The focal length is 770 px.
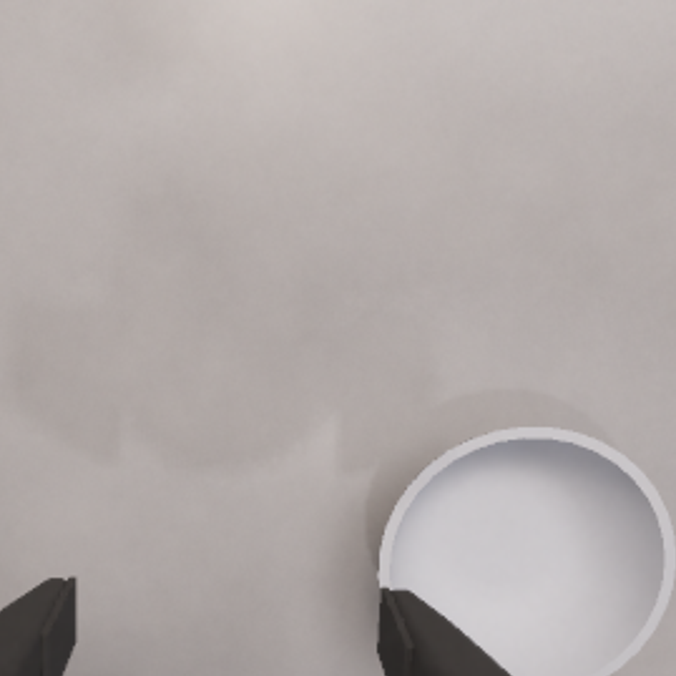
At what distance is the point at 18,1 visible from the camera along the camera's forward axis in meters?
0.207

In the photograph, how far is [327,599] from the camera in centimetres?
24.0

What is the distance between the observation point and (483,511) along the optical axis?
0.236 metres

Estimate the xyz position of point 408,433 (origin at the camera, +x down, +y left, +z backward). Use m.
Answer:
(0.029, -0.020, -0.235)

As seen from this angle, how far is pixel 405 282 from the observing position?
229 mm

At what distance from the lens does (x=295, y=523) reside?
0.235 m

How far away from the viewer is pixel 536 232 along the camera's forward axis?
0.756 ft

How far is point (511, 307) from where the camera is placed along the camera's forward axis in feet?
0.764

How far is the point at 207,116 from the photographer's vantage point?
0.711 ft

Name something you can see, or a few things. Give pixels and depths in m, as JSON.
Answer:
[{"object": "bowl", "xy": [536, 554], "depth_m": 0.240}]
